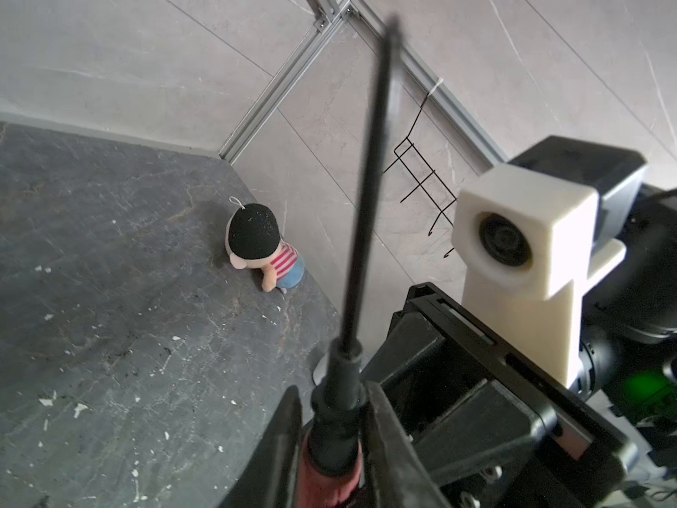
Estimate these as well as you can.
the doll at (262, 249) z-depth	19.8 in
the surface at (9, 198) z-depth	12.1 in
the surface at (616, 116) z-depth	21.3 in
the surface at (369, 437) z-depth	2.8 in
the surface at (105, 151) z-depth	18.0 in
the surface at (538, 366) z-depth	4.9 in
